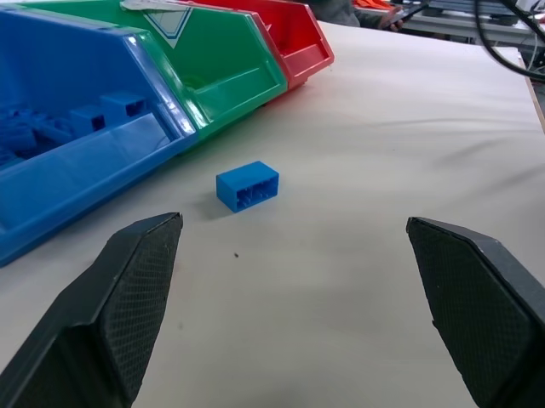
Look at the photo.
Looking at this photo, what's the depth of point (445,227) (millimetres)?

87mm

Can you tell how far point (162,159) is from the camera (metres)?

0.174m

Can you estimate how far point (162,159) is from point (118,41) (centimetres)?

6.7cm

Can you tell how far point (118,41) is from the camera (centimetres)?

17.5cm

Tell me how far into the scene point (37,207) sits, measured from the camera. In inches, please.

4.9in

